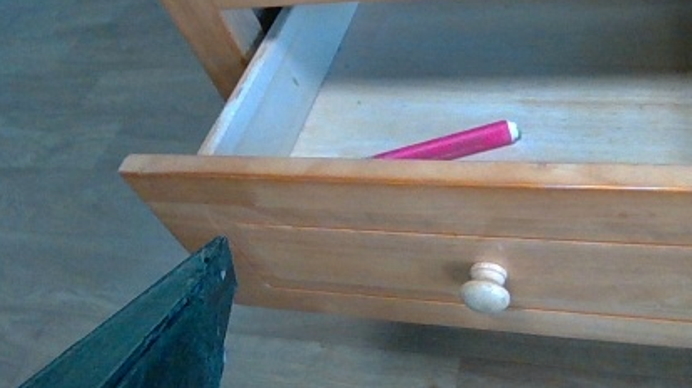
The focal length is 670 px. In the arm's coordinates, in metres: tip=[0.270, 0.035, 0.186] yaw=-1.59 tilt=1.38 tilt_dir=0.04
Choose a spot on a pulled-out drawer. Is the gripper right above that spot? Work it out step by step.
Pulled-out drawer: at (605, 273)
Where the gripper would land: below the picture
Offset right in the picture ≈ 0.023 m
Offset up in the picture ≈ 0.122 m
Picture right, in the arm's axes = (cos(yaw), sin(yaw)) = (cos(-1.59), sin(-1.59)) = (-0.019, -1.000)
Picture up, in the arm's axes = (-sin(yaw), cos(yaw)) = (1.000, -0.019)
Move = offset right * picture right + offset up * picture up = 0.023 * (-0.019, -1.000) + 0.122 * (1.000, -0.019) = (0.122, -0.025) m
Target = tip + move = (0.270, 0.035) + (0.122, -0.025) = (0.392, 0.010) m
Length of the move = sqrt(0.122^2 + (-0.025)^2) = 0.125 m
Lined up (within 0.02 m)? 0.125 >= 0.02, so no
